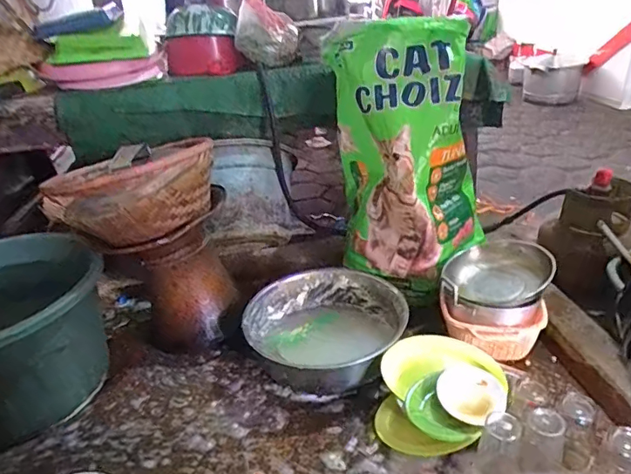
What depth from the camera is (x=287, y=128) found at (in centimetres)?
249.7

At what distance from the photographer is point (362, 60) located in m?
1.154

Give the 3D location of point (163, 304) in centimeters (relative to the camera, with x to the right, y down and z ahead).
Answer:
(-38.7, 17.2, 126.8)

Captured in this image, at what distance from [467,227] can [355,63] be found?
0.508m

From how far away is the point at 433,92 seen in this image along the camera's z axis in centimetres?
111.0

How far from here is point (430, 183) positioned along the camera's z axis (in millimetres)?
1169

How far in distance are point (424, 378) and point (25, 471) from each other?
81.6cm

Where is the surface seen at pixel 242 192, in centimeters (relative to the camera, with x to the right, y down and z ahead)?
(-20.3, -12.3, 138.8)

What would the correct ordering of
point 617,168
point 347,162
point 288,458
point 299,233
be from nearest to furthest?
point 288,458 < point 347,162 < point 299,233 < point 617,168

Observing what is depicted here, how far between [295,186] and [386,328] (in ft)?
3.168

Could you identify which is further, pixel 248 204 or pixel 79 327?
pixel 248 204

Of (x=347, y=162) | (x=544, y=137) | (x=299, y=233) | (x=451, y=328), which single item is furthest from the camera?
(x=544, y=137)

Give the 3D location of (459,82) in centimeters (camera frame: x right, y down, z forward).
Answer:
(32.0, -34.3, 110.5)

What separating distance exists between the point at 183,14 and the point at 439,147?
0.840 metres

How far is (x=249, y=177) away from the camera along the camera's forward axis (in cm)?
139.3

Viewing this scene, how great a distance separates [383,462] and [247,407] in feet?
1.040

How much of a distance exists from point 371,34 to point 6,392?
1.098 meters

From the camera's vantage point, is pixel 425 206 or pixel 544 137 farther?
pixel 544 137

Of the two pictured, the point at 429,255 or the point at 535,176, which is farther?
the point at 535,176

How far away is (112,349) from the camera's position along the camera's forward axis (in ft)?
4.267

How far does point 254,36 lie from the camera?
140.5cm

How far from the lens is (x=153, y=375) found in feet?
3.969

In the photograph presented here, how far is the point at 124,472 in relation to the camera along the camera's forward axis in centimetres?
95.8
